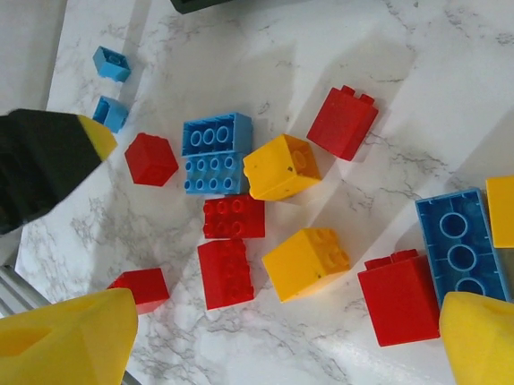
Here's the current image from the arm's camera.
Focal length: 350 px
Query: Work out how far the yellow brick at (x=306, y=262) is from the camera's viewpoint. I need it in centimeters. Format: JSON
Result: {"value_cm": 21.1}
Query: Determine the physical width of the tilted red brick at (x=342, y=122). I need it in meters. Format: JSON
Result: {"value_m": 0.035}
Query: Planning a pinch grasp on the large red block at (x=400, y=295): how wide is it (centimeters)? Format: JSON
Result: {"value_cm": 3.5}
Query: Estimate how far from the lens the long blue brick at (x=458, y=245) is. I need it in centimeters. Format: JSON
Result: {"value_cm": 17.2}
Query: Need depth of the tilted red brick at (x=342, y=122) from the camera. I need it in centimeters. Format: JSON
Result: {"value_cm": 22.6}
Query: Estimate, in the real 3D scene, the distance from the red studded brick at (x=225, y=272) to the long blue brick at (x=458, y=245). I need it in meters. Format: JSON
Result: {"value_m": 0.157}
